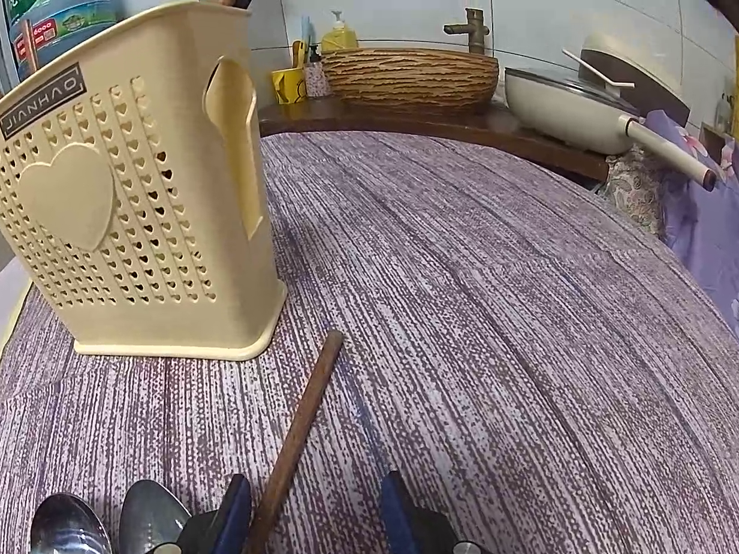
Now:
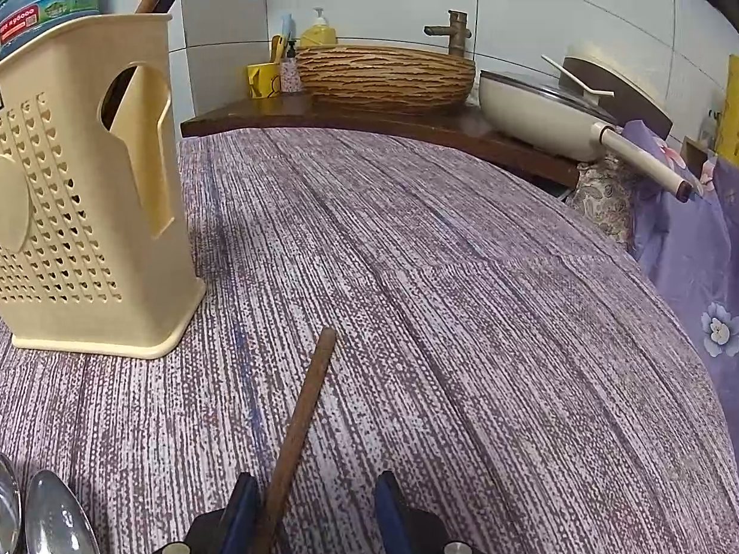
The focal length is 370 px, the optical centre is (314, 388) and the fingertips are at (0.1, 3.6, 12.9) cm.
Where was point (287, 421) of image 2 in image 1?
[396, 417]
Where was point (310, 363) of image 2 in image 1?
[408, 359]
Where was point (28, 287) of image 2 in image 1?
[101, 289]
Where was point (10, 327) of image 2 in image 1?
[72, 332]
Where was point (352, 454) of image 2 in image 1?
[462, 445]
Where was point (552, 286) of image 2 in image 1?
[608, 281]
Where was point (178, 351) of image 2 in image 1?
[270, 351]
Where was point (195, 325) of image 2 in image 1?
[284, 326]
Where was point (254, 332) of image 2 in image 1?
[347, 331]
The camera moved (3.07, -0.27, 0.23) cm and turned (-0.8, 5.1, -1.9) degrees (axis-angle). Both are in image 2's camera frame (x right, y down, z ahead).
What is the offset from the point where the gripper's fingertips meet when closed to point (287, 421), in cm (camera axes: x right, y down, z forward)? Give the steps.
Same point in image 1: (396, 417)
Lens distortion: small
Corrected for the turn = (396, 417) rotated by (0.8, -5.1, 1.9) degrees = (361, 414)
Shift in x = 361 - 287 = 74 px
Pixels from centre = 361 - 314 = 47 px
Depth = (focal length * move right - pixels from centre * move ahead) / shift = (370 * 3.07 - 47 * 0.23) / 74 = (1135.9 - 10.81) / 74 = 1125.09 / 74 = 15.2 cm
Right of the camera = (x - centre x) * depth / focal length = (287 - 314) * 15.2 / 370 = -1.1 cm
Down from the camera = (y - centre y) * depth / focal length = (421 - 388) * 15.2 / 370 = 1.4 cm
Offset = (right, down, depth) - fingertips = (-1.1, 1.4, 15.2) - (0.1, 3.6, 12.9) = (-1.2, -2.2, 2.3) cm
Between the fingers? no
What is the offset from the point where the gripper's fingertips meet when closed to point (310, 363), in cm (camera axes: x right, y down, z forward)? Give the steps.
Same point in image 1: (408, 359)
Lens distortion: small
Corrected for the turn = (408, 359) rotated by (0.8, -5.1, 1.9) degrees = (375, 357)
Shift in x = 375 - 310 = 65 px
Pixels from centre = 375 - 314 = 61 px
Depth = (focal length * move right - pixels from centre * move ahead) / shift = (370 * 3.07 - 61 * 0.23) / 65 = (1135.9 - 14.03) / 65 = 1121.87 / 65 = 17.3 cm
Right of the camera = (x - centre x) * depth / focal length = (310 - 314) * 17.3 / 370 = -0.2 cm
Down from the camera = (y - centre y) * depth / focal length = (363 - 388) * 17.3 / 370 = -1.2 cm
Offset = (right, down, depth) - fingertips = (-0.2, -1.2, 17.3) - (0.1, 3.6, 12.9) = (-0.3, -4.8, 4.4) cm
Between the fingers? no
